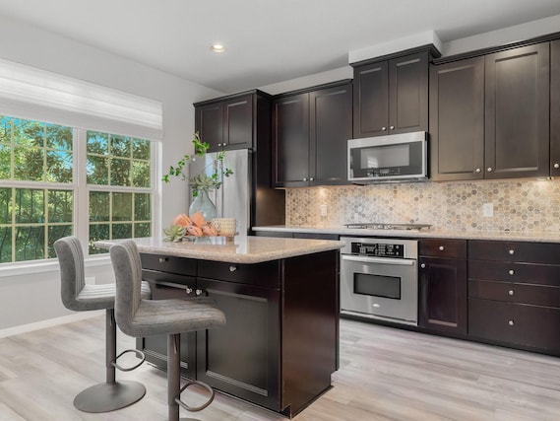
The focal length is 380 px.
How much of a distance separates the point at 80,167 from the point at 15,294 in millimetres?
1314

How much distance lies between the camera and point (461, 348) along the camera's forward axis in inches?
119

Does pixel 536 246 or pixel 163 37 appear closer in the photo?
pixel 536 246

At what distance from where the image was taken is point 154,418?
6.63 feet

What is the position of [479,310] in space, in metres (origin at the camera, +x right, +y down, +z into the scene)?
(1.61, 0.80, 3.08)

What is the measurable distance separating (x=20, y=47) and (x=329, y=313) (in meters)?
3.49

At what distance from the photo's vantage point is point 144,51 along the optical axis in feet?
13.3

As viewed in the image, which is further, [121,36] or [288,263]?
[121,36]

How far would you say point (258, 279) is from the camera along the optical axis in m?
1.97

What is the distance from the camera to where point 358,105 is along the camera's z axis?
13.0 ft

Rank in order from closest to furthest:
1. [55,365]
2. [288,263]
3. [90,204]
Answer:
1. [288,263]
2. [55,365]
3. [90,204]

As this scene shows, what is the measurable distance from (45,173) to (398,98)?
3.45 meters

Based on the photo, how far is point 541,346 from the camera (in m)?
2.83

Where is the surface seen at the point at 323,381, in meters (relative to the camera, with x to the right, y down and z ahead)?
(0.26, 1.00, 2.27)

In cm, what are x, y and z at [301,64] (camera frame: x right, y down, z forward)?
(25, -166, 439)

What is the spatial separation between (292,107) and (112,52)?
2027 mm

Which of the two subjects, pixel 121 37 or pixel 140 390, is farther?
pixel 121 37

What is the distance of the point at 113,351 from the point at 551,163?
342cm

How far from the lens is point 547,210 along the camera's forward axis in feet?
10.8

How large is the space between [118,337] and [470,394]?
8.78ft

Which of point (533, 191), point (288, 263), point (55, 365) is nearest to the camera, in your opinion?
point (288, 263)

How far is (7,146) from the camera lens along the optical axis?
11.3 feet

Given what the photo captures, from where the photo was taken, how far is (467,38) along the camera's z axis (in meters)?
3.68
